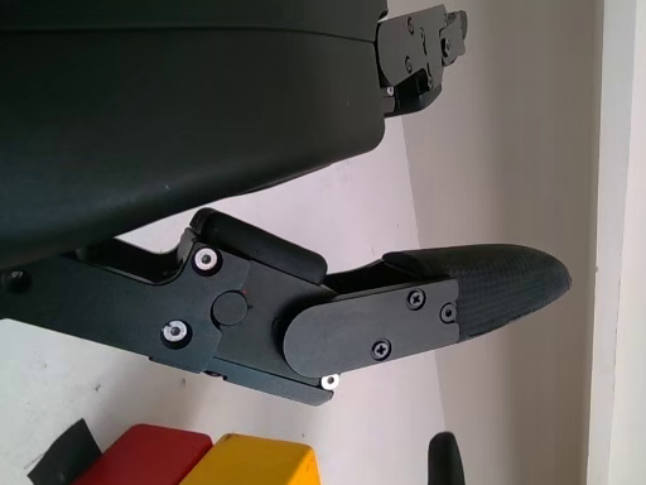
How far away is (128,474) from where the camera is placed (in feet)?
0.612

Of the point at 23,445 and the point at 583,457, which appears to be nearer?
the point at 23,445

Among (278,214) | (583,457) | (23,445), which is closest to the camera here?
(23,445)

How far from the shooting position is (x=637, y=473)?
62.9 cm

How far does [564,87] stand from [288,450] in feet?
1.439

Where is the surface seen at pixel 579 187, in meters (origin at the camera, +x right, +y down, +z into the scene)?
(0.266, -0.057, 0.501)

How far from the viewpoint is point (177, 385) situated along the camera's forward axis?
252 mm

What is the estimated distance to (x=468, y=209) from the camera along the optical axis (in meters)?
0.561

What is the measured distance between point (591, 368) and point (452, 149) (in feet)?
1.030

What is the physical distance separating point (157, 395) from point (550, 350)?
1.676 ft

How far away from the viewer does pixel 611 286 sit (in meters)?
0.517

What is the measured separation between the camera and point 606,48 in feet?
1.412

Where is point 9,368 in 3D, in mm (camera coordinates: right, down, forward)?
(-108, 43, 172)

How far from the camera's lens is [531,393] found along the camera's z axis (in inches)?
24.90

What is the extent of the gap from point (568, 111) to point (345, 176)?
0.238m

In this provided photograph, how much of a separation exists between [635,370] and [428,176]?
34.1 centimetres

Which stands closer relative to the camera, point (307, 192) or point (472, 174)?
point (307, 192)

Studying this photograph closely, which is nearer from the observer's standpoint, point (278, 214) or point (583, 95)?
point (278, 214)

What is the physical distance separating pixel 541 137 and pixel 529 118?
0.077ft

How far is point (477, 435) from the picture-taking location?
2.299ft

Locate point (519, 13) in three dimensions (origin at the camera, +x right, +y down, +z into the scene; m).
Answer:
(0.185, -0.215, 0.460)

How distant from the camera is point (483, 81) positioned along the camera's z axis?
49.7 cm

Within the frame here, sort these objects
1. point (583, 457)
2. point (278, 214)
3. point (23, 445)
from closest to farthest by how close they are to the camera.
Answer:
point (23, 445) < point (278, 214) < point (583, 457)
